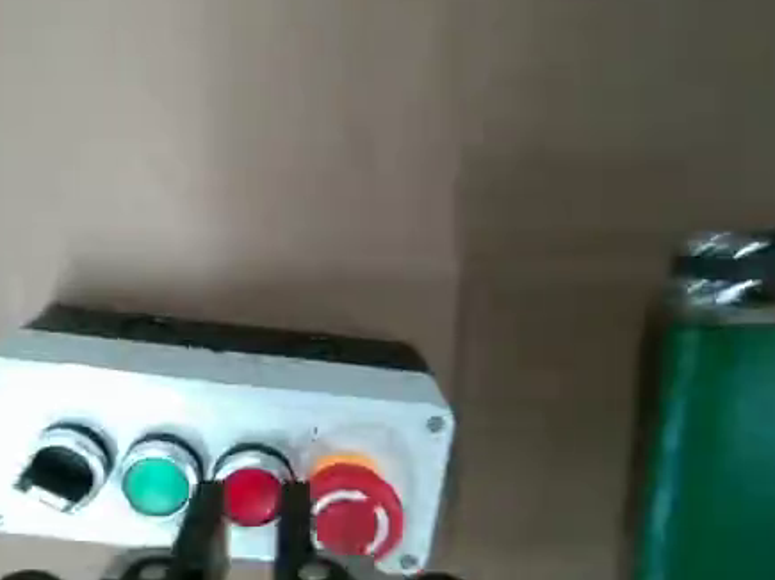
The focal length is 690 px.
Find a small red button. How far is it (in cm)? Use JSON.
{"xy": [250, 488], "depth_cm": 23.9}
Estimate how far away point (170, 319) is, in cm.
30.3
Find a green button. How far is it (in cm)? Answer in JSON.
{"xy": [155, 488], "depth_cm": 23.9}
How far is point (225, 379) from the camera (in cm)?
24.5
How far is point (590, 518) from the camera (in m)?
0.327
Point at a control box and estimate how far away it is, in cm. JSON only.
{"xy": [107, 410], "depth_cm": 24.5}
